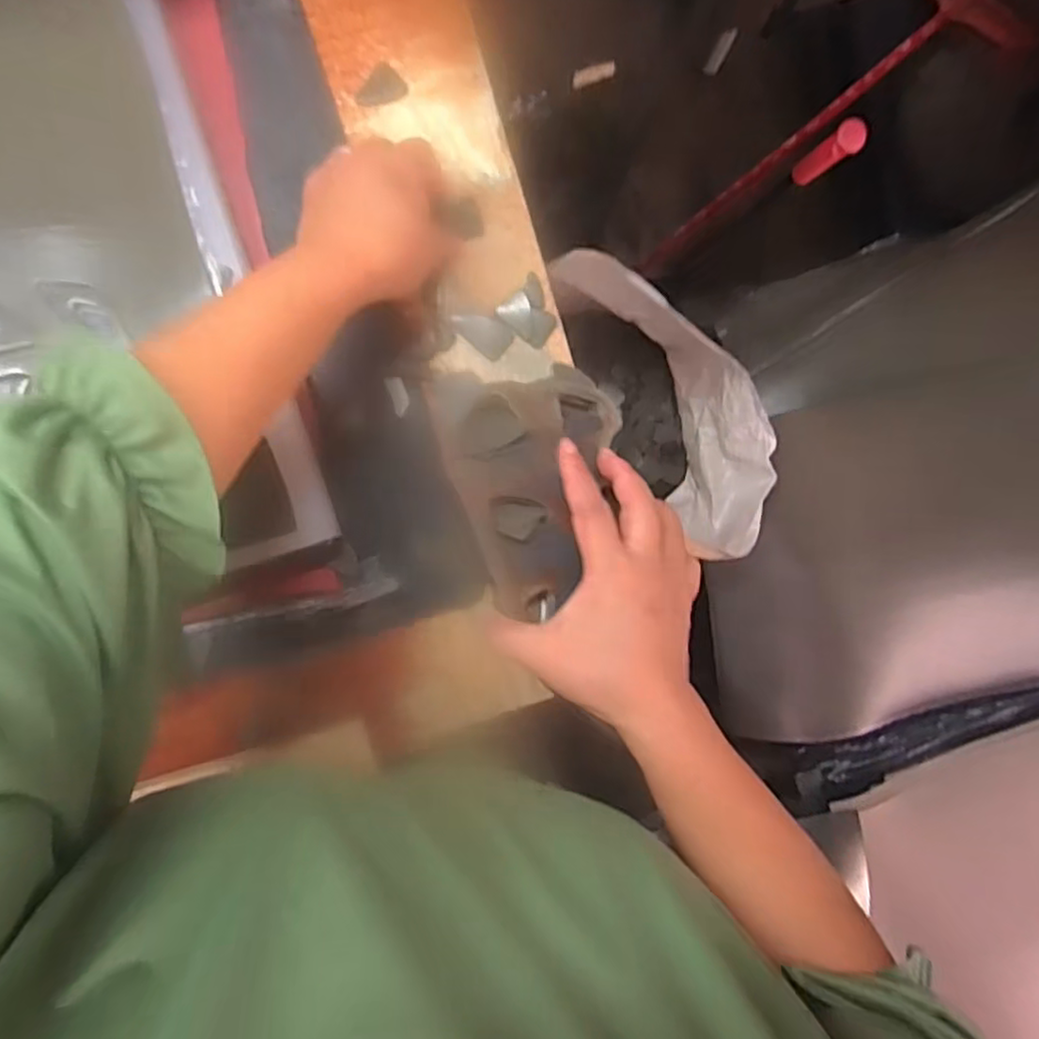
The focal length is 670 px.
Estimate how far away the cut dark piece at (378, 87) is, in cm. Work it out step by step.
Opposite edges: (356, 91), (408, 91)
Actual size ≈ 3.3 cm
Size in pixels = 408 - 356 = 52 px
Depth = focal length × actual size / size in pixels = 670 × 3.3 / 52 = 42.5 cm
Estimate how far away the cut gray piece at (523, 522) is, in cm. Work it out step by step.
Opposite edges: (493, 517), (546, 517)
Actual size ≈ 3.1 cm
Size in pixels = 546 - 493 = 53 px
Depth = focal length × actual size / size in pixels = 670 × 3.1 / 53 = 39.2 cm
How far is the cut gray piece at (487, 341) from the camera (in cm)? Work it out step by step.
Opposite edges: (453, 316), (502, 356)
Actual size ≈ 4.1 cm
Size in pixels = √((502 - 453)² + (356 - 316)²) = 63 px
Depth = focal length × actual size / size in pixels = 670 × 4.1 / 63 = 43.6 cm
